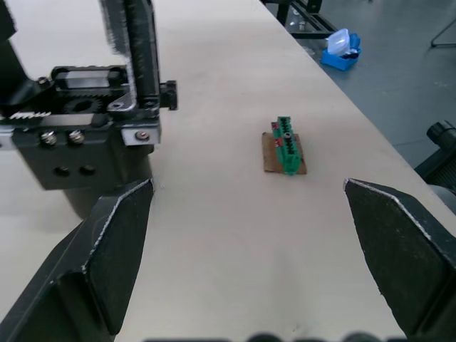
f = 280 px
Q1. Should a rope on the screw at [76, 138] be pulled leftwards to centre it in the frame?
A1. no

Q2. When the screw at [76, 138] is dragged toward the photo's centre, which side of it leads, left or right?
A2. right

